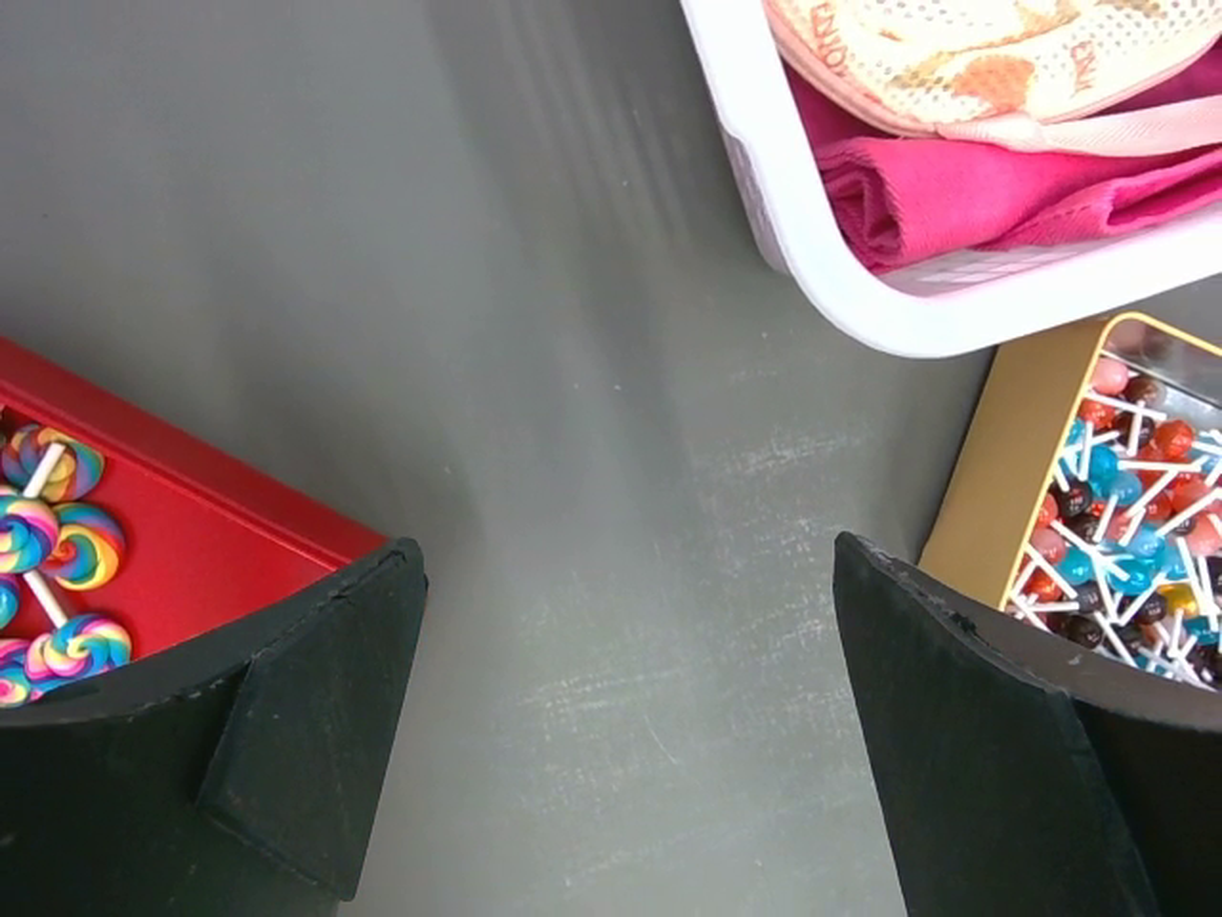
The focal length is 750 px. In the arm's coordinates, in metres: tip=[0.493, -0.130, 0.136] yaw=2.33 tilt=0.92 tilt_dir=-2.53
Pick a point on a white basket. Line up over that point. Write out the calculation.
White basket: pixel (965, 300)
Where the gripper would land: (568, 526)
Offset right in the picture: about 0.084 m
Offset up in the picture: about 0.057 m
Picture right, in the arm's axes = (cos(yaw), sin(yaw)) = (cos(2.33), sin(2.33)) = (-0.688, 0.725)
Picture up, in the arm's axes = (-sin(yaw), cos(yaw)) = (-0.725, -0.688)
Move = offset right * picture right + offset up * picture up = 0.084 * (-0.688, 0.725) + 0.057 * (-0.725, -0.688) = (-0.099, 0.022) m
Goal = tip + move = (0.493, -0.130) + (-0.099, 0.022) = (0.394, -0.108) m
Length of the move = sqrt((-0.099)^2 + 0.022^2) = 0.101 m
Lined up to begin with (within 0.02 m)? 0.101 >= 0.02, so no
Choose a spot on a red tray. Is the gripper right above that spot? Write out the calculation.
Red tray: pixel (222, 539)
Where the gripper would land: (568, 526)
Offset right in the picture: about -0.114 m
Offset up in the picture: about -0.004 m
Picture right, in the arm's axes = (cos(yaw), sin(yaw)) = (cos(2.33), sin(2.33)) = (-0.688, 0.725)
Picture up, in the arm's axes = (-sin(yaw), cos(yaw)) = (-0.725, -0.688)
Move = offset right * picture right + offset up * picture up = -0.114 * (-0.688, 0.725) + (-0.004) * (-0.725, -0.688) = (0.081, -0.080) m
Goal = tip + move = (0.493, -0.130) + (0.081, -0.080) = (0.574, -0.210) m
Length of the move = sqrt(0.081^2 + (-0.080)^2) = 0.114 m
Lined up (within 0.02 m)? 0.114 >= 0.02, so no
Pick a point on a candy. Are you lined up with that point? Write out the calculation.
Candy: pixel (86, 554)
Where the gripper would land: (568, 526)
Offset right in the picture: about -0.151 m
Offset up in the picture: about -0.007 m
Picture right, in the arm's axes = (cos(yaw), sin(yaw)) = (cos(2.33), sin(2.33)) = (-0.688, 0.725)
Picture up, in the arm's axes = (-sin(yaw), cos(yaw)) = (-0.725, -0.688)
Move = offset right * picture right + offset up * picture up = -0.151 * (-0.688, 0.725) + (-0.007) * (-0.725, -0.688) = (0.109, -0.105) m
Goal = tip + move = (0.493, -0.130) + (0.109, -0.105) = (0.602, -0.235) m
Length of the move = sqrt(0.109^2 + (-0.105)^2) = 0.151 m
Lined up (within 0.02 m)? 0.151 >= 0.02, so no
